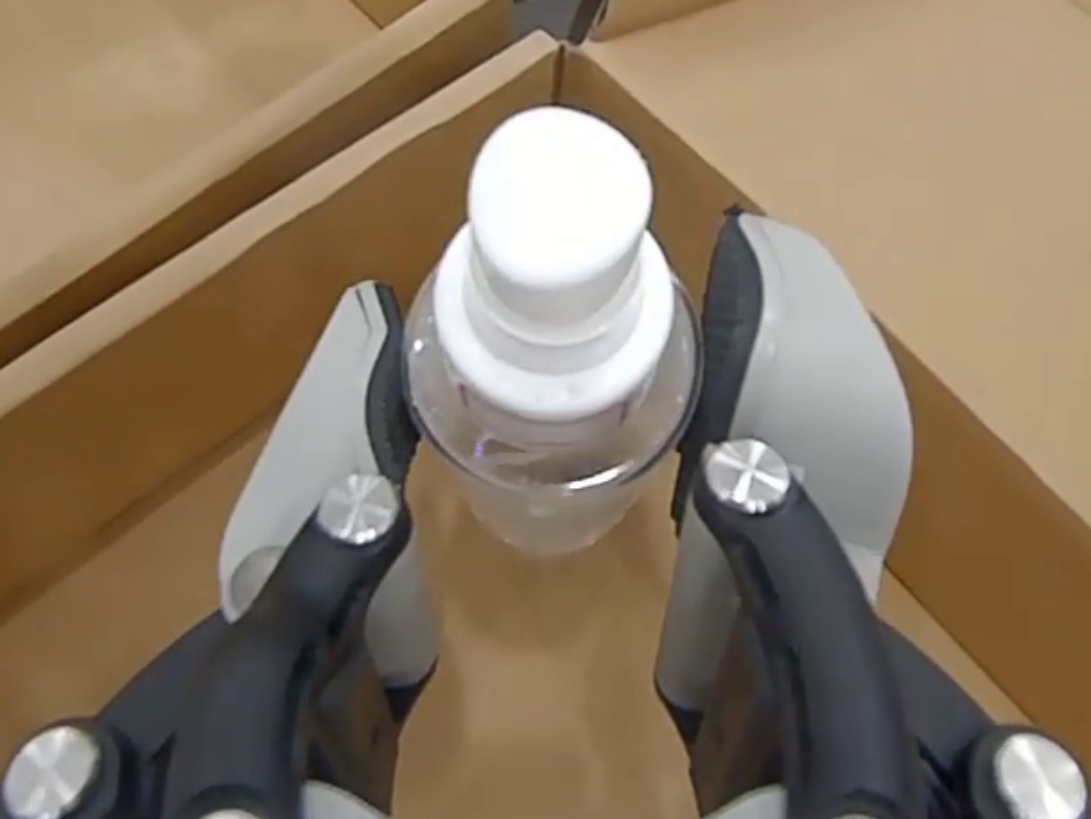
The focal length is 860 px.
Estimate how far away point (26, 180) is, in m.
0.24
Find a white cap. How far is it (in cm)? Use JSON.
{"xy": [551, 286], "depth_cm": 7.9}
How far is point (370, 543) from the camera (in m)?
0.09
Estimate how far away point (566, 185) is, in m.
0.08
